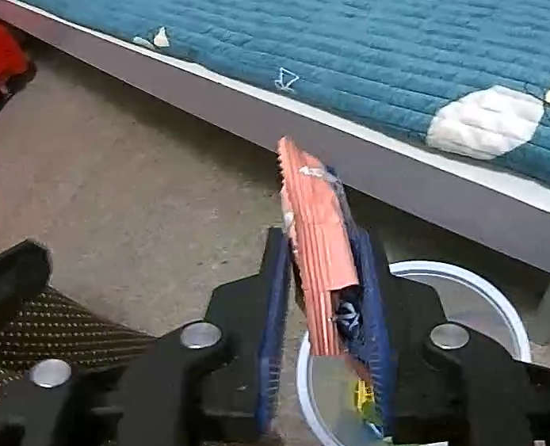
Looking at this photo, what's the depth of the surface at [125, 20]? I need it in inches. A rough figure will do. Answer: About 26 in from the camera.
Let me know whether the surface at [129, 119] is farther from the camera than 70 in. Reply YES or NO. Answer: NO
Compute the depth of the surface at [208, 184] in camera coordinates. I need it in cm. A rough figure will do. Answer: 101 cm from the camera.
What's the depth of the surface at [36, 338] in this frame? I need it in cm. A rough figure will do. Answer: Looks like 47 cm.
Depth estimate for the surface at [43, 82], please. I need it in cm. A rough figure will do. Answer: I'd estimate 142 cm.
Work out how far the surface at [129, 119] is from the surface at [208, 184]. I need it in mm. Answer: That's roughly 340 mm.
